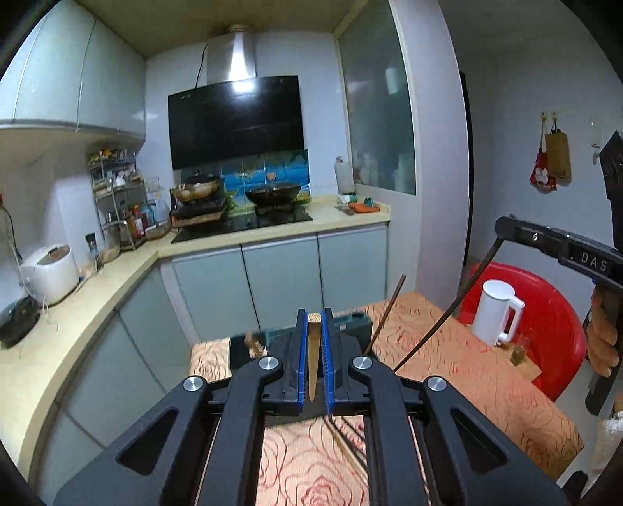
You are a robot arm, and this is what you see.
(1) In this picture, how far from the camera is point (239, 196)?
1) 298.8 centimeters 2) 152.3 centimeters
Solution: 2)
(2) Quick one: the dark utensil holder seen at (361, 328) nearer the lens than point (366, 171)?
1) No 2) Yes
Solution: 2)
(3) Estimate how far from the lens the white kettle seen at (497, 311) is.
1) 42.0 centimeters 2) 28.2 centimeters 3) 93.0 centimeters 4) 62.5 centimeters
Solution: 4)
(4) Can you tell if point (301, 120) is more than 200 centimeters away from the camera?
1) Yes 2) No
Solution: 2)
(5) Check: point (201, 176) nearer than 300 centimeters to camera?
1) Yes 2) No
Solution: 1)
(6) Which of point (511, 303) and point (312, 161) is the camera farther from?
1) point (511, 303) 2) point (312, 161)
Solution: 2)
